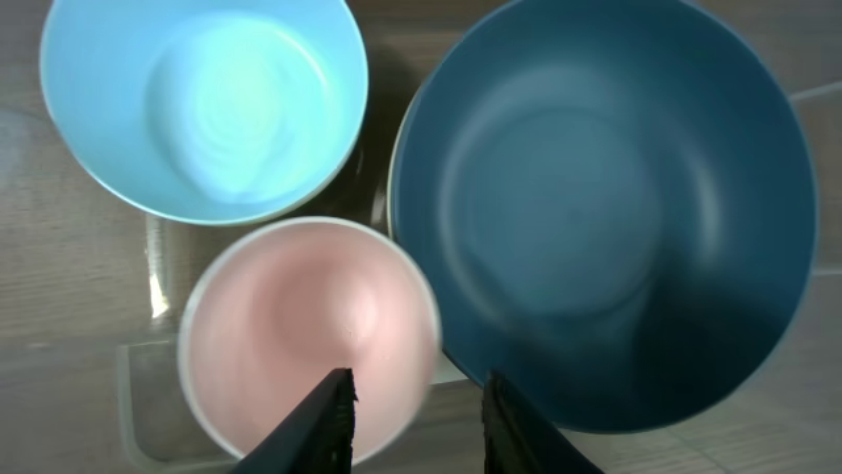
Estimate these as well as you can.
<question>gripper has to go left to reach the light blue bowl at pixel [205, 91]? (Y/N)</question>
<answer>Y</answer>
